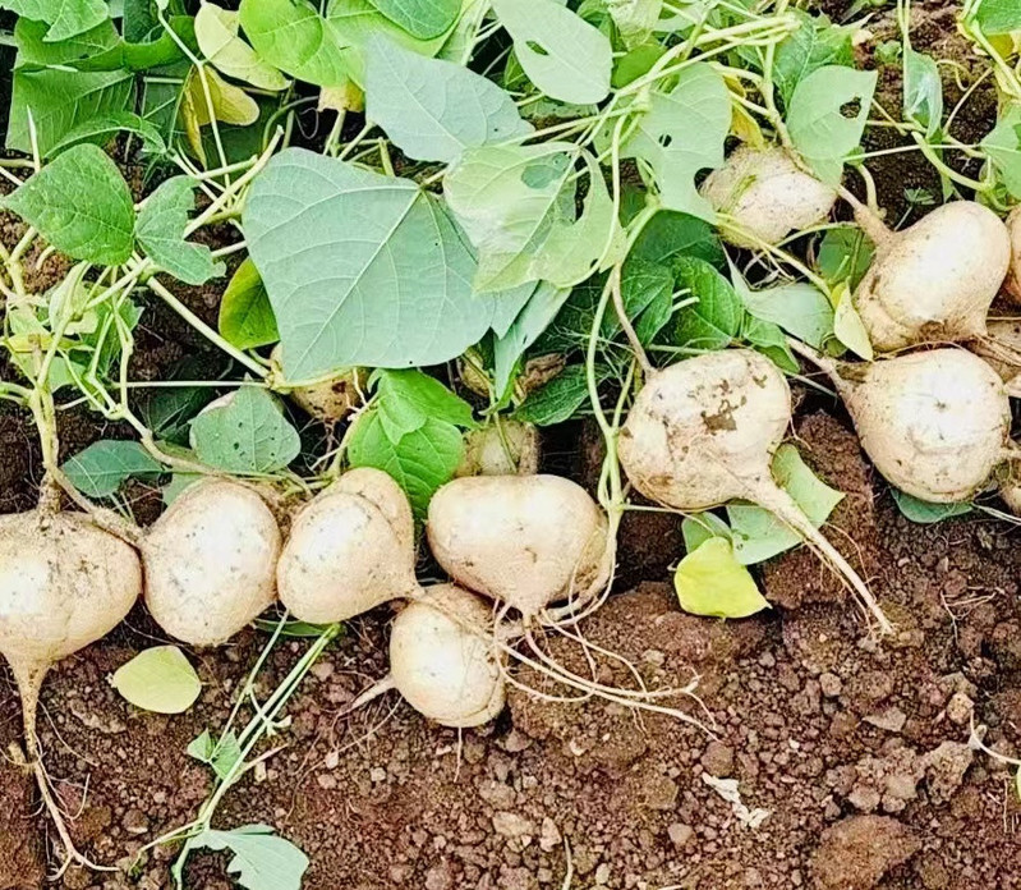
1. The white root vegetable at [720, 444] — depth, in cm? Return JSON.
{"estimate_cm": 109.0}
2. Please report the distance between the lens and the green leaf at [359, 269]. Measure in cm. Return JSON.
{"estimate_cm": 109.4}
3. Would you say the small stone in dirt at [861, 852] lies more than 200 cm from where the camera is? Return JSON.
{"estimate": false}
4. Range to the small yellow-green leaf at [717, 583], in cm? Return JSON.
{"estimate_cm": 112.4}
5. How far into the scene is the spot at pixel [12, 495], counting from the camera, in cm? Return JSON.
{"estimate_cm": 117.6}
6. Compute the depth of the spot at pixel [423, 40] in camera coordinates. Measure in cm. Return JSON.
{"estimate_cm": 112.7}
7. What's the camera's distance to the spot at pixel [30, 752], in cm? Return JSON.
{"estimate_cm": 112.4}
